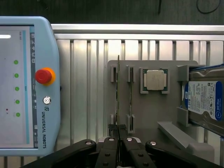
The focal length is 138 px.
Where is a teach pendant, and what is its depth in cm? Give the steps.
Position in the image: (52, 52)
Edge pixels: (30, 16), (30, 156)
Size in pixels = 156 - 16 = 140 px
Actual size ~ 29.2 cm
Distance = focal length * actual size / size in pixels = 138 * 29.2 / 140 = 28.8 cm
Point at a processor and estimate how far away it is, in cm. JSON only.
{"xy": [156, 79], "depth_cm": 30.0}
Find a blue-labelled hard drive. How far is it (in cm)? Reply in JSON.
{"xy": [204, 101], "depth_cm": 23.2}
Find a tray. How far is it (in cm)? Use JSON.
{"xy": [154, 111], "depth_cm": 31.5}
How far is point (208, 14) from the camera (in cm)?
117.9
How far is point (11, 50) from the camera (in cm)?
28.5
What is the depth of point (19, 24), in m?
0.279
